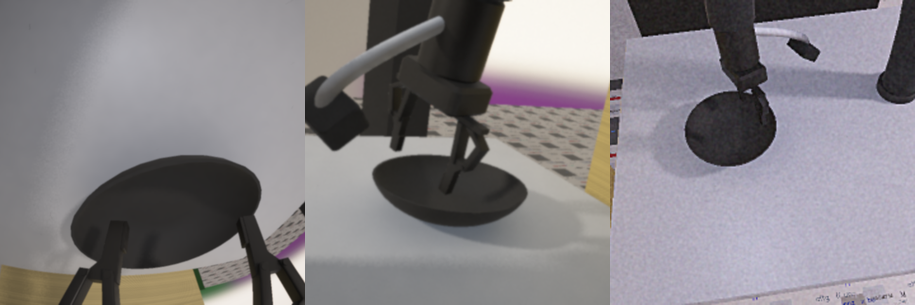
**hey which is further back, the surface at (63,4) or the surface at (94,108)**
The surface at (94,108)

**hey which is further back, the bowl at (168,209) or the surface at (201,45)**
The bowl at (168,209)

**hey which is further back, the surface at (194,184) or the surface at (219,11)**
The surface at (194,184)

